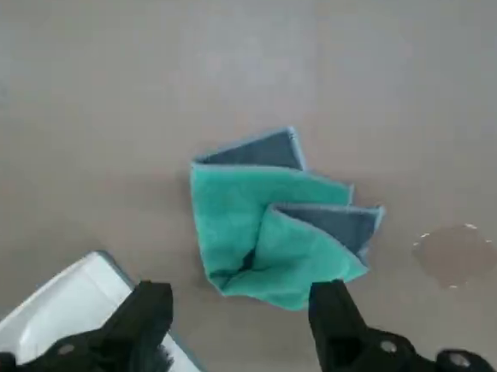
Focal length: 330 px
Operator: Please work out how wide the faint stain is. Answer in centimeters.
Robot: 6.1 cm
